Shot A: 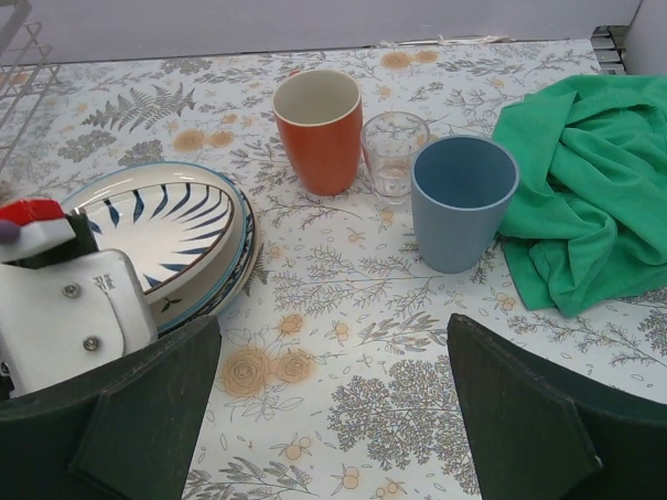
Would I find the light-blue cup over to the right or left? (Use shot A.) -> Right
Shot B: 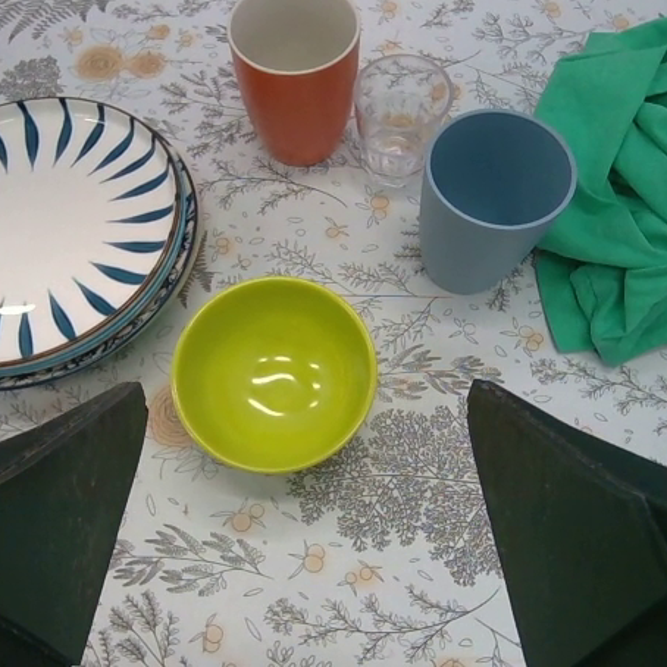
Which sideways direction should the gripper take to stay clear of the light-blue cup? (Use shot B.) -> Left
